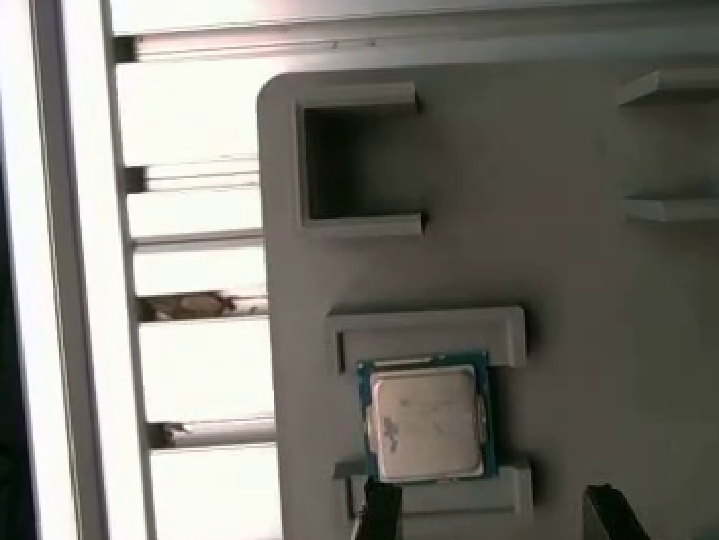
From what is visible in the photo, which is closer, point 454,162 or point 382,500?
point 382,500

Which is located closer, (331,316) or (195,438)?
(331,316)

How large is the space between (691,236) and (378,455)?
0.370 feet

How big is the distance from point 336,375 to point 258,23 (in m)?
0.11

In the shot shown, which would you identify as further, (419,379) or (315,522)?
(315,522)

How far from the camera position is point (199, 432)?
0.864 feet

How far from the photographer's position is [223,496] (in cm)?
26.4

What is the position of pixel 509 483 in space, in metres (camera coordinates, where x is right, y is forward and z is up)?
(0.044, 0.239, -0.062)

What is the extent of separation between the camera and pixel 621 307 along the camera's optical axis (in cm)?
23.9

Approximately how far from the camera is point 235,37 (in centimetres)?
24.8

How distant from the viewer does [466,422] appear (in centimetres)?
23.3

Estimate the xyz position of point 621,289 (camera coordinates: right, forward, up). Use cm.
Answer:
(7.9, 23.9, -0.6)

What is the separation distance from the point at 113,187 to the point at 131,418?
0.07 meters

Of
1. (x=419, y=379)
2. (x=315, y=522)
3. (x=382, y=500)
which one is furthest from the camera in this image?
(x=315, y=522)

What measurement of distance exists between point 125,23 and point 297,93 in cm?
7.8

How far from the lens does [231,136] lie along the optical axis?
25.0 centimetres

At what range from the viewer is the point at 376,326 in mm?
235

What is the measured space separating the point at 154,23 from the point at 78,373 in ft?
0.37

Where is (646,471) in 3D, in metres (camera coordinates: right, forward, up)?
(0.088, 0.245, -0.062)

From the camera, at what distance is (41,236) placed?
257 mm

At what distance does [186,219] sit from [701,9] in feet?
0.56

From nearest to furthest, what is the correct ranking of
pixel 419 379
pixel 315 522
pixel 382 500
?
pixel 382 500, pixel 419 379, pixel 315 522

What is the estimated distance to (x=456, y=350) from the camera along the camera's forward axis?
235 mm
